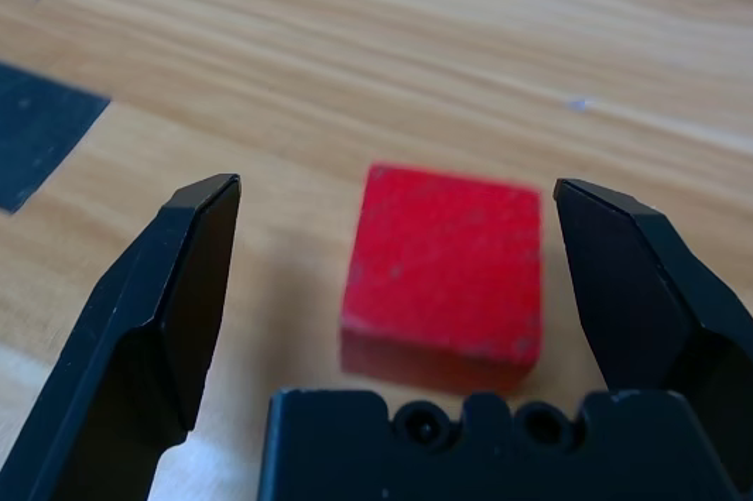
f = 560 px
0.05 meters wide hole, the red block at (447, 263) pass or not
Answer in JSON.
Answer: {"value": true}
